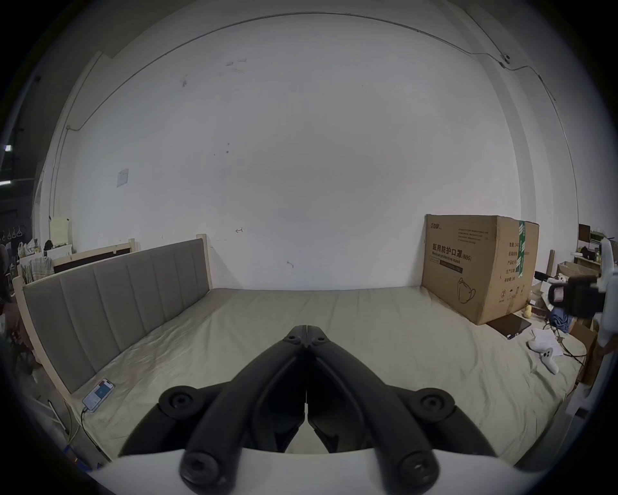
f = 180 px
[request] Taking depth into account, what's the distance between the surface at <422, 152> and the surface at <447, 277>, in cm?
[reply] ~85.5 centimeters
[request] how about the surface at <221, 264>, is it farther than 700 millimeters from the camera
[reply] yes
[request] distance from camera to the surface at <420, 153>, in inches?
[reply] ~39.9 inches
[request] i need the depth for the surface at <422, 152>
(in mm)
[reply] ~1011 millimeters
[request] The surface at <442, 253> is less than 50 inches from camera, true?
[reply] yes
